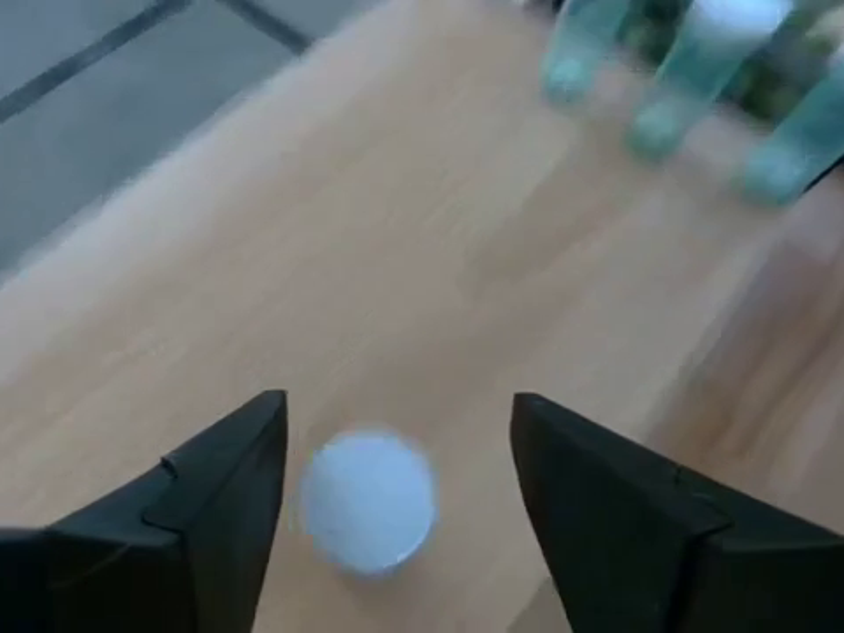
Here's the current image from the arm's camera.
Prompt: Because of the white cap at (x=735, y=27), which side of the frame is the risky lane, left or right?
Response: right

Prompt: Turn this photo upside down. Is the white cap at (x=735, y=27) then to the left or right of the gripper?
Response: left

